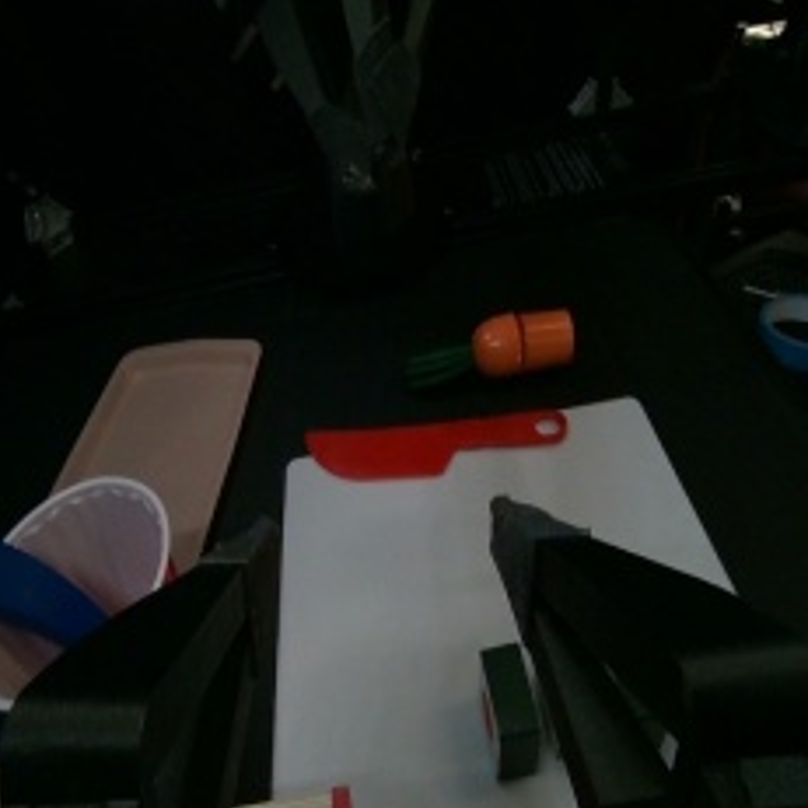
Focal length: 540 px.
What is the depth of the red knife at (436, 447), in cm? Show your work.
Actual size: about 17.3 cm
Opposite edges: (317, 459), (565, 436)
Apparent size = sqrt((565 - 317)^2 + (459 - 436)^2) = 249 px
Distance = focal length * actual size / apparent size = 540 * 17.3 / 249 = 37.5 cm
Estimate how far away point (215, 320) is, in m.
0.528
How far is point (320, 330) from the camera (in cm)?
49.0
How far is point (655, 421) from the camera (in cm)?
37.0
